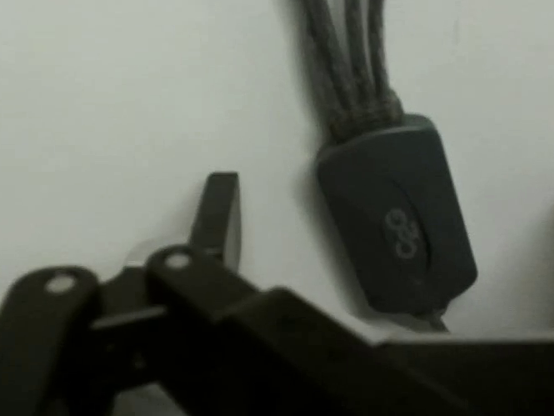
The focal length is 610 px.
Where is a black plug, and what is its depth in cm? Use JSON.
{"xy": [384, 176], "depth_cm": 13.4}
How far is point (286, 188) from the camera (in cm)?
14.5
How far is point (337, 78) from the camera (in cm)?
12.6
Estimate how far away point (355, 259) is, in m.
0.14
